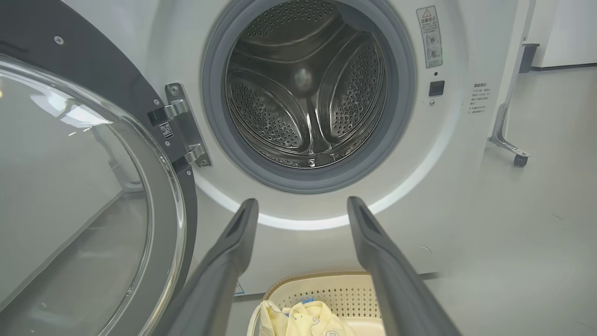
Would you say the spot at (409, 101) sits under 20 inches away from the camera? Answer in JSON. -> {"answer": true}
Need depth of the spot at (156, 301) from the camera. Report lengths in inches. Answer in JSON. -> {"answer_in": 9.5}
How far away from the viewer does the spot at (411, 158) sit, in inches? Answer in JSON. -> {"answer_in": 15.8}
